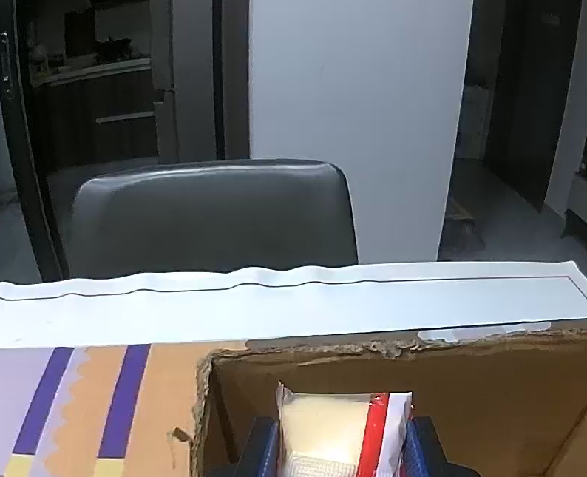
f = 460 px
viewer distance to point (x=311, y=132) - 48 inches
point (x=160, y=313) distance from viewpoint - 19 inches
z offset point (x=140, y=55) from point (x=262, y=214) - 94 inches
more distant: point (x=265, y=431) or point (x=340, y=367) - Point (x=340, y=367)
